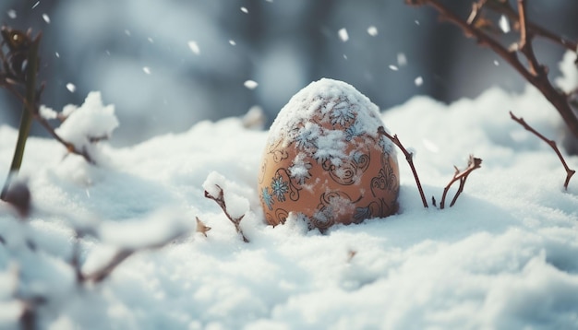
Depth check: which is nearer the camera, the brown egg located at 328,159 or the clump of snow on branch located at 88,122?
Should be the brown egg.
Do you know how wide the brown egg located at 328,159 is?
About 5.2cm, judging by the image.
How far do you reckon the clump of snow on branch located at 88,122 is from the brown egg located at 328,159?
About 11.6cm apart.
